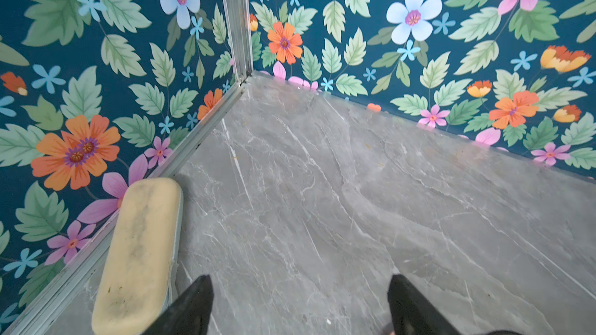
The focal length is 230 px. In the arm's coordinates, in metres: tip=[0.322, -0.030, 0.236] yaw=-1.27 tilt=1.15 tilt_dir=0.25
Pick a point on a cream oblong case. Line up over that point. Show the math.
Cream oblong case: at (137, 292)
Where the gripper would land: (279, 333)
Gap right in the image ≈ -0.154 m
Gap up in the image ≈ 0.032 m
Image right, in the arm's axes = (cos(yaw), sin(yaw)) = (cos(-1.27), sin(-1.27)) = (0.296, -0.955)
Image up, in the arm's axes = (-sin(yaw), cos(yaw)) = (0.955, 0.296)
Move = gap right * image right + gap up * image up = -0.154 * (0.296, -0.955) + 0.032 * (0.955, 0.296) = (-0.015, 0.157) m
Goal = tip + move = (0.322, -0.030) + (-0.015, 0.157) = (0.307, 0.127) m
Length of the move = sqrt((-0.015)^2 + 0.157^2) = 0.158 m
Already lined up (within 0.02 m)? 0.158 >= 0.02, so no
